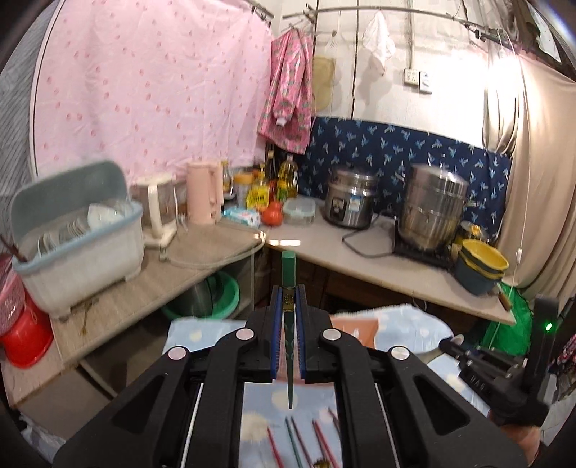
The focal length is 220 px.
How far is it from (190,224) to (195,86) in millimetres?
592

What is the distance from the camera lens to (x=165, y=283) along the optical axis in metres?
0.519

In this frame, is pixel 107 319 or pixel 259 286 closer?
pixel 107 319

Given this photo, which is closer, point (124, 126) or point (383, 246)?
point (124, 126)

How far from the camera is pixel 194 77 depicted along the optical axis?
2.263 feet

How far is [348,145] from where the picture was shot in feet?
3.706

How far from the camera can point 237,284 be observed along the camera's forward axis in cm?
90.1

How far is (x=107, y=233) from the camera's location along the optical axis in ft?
1.260

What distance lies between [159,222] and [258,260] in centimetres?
49.8

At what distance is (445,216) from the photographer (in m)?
0.681

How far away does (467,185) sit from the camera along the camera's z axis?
635 millimetres

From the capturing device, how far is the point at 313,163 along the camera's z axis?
4.258 ft

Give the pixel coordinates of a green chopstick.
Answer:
(288, 274)

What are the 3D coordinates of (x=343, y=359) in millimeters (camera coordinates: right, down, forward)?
(18, 40, 60)

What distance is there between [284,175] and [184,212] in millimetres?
528

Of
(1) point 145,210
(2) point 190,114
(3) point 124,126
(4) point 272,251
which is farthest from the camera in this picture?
(4) point 272,251

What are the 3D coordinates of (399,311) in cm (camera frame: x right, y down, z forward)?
(33.4, 23.4, 57.7)

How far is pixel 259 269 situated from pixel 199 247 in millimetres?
396
